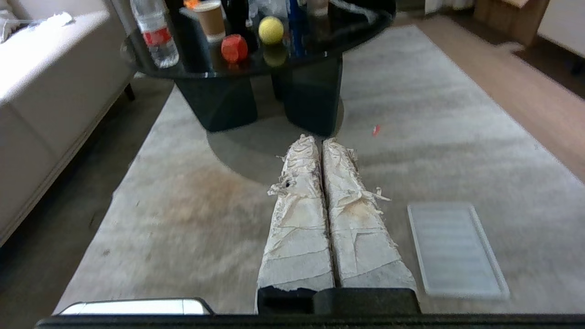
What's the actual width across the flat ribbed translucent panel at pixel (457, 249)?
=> 0.196m.
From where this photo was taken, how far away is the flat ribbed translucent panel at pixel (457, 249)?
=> 0.764m.
